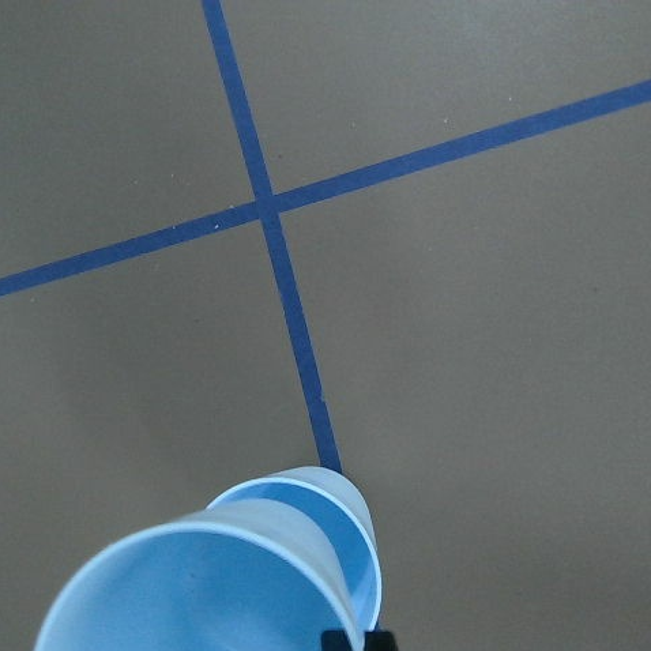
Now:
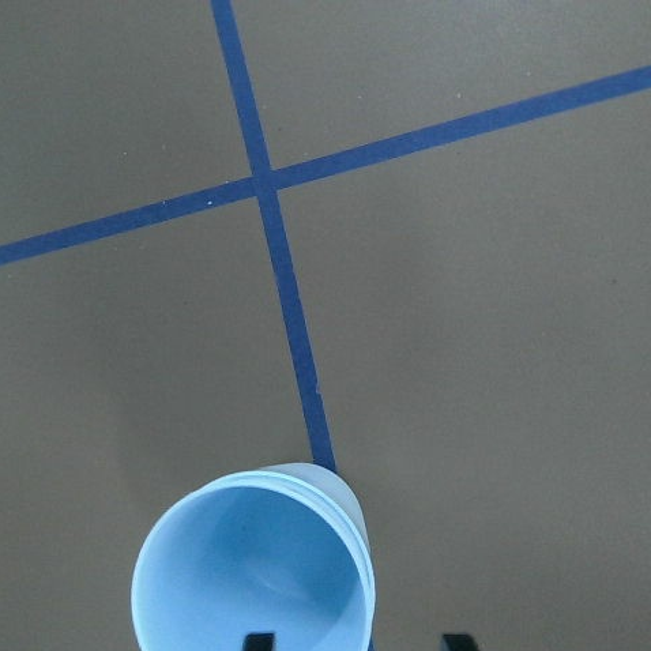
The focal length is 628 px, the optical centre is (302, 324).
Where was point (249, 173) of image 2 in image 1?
[253, 198]
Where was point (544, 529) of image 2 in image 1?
[536, 521]
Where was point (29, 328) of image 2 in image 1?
[51, 348]
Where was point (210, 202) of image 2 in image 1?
[217, 225]
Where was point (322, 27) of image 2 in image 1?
[316, 59]
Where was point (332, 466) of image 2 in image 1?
[339, 468]
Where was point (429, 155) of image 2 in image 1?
[420, 177]
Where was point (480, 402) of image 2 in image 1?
[473, 406]
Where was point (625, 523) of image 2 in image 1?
[611, 514]
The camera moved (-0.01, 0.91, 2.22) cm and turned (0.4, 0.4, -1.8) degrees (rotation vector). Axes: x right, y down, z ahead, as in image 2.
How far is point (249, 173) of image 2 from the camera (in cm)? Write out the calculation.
Same point in image 1: (253, 198)
Lens distortion: small
Corrected for the turn = (253, 198) rotated by (-0.4, -0.4, 1.8) degrees = (253, 201)
Parallax in y = 201 − 173 = 28 px
Pixels from centre = 201 − 324 = -123 px
Depth = (focal length × move down − pixels from centre × move ahead) / parallax = (628 × 0.91 − (-123) × 2.22) / 28 = (571.48 − (-273.06)) / 28 = 844.54 / 28 = 30.2 cm
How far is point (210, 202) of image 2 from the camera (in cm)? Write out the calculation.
Same point in image 1: (217, 225)
Lens distortion: small
Corrected for the turn = (217, 225) rotated by (-0.4, -0.4, 1.8) degrees = (216, 227)
Parallax in y = 227 − 202 = 25 px
Pixels from centre = 227 − 324 = -97 px
Depth = (focal length × move down − pixels from centre × move ahead) / parallax = (628 × 0.91 − (-97) × 2.22) / 25 = (571.48 − (-215.34)) / 25 = 786.82 / 25 = 31.5 cm
